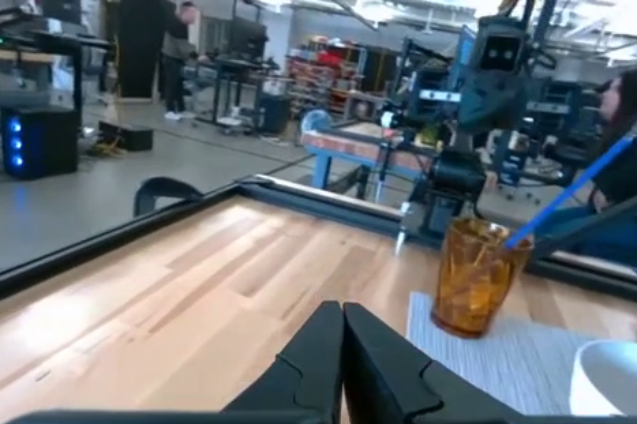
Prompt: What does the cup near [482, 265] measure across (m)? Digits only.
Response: 0.078

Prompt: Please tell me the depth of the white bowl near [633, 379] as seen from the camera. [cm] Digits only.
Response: 36.6

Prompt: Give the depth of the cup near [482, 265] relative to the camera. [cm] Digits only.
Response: 46.8

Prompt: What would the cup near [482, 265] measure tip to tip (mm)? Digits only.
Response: 132

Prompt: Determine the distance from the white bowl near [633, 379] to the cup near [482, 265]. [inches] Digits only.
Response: 6.4

